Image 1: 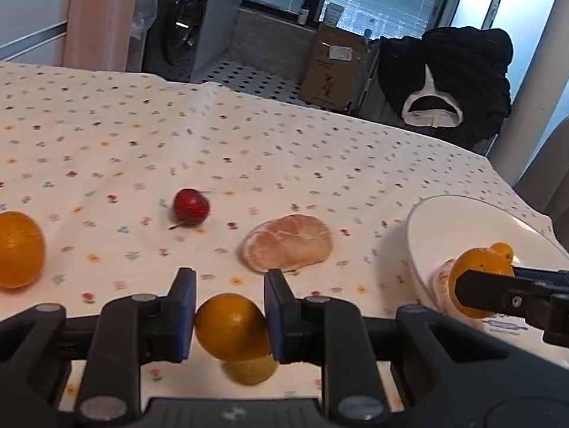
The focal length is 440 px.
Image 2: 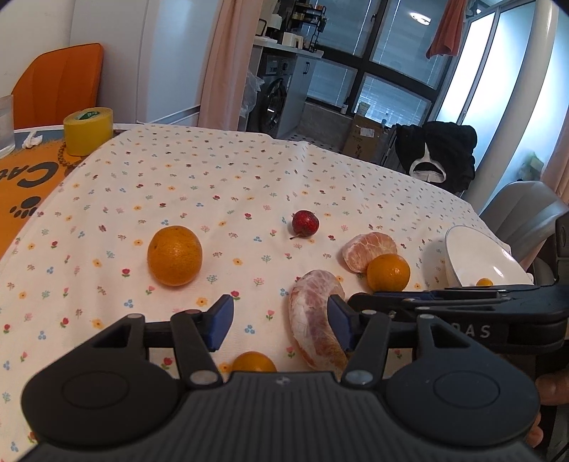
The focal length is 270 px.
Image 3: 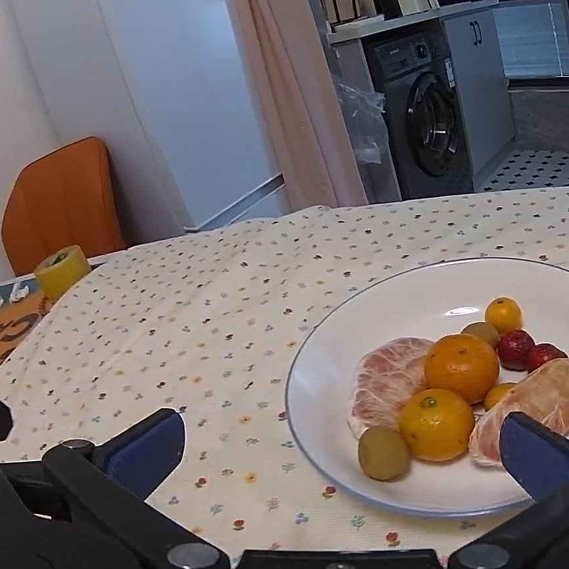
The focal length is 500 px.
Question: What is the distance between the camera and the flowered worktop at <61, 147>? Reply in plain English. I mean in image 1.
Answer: 339 mm or so.

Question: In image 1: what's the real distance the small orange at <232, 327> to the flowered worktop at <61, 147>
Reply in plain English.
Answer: Close to 263 mm.

